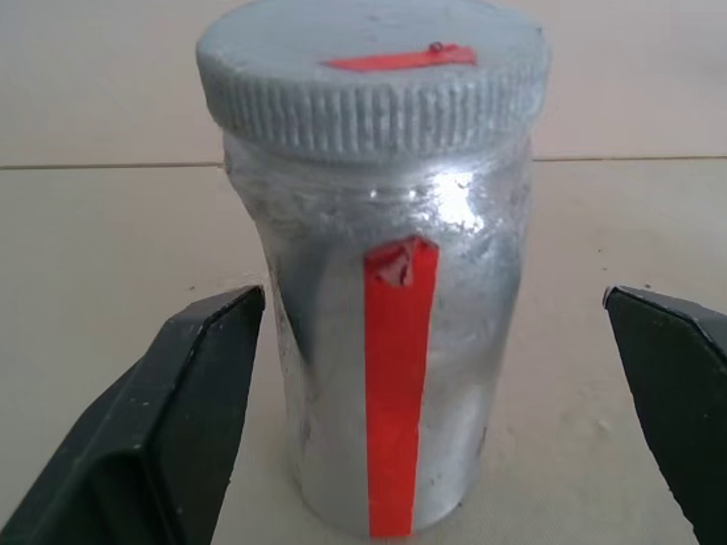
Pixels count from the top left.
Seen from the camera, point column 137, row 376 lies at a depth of 7cm.
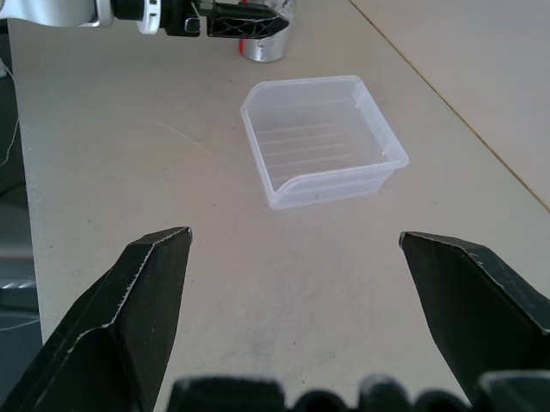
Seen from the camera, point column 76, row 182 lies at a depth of 27cm.
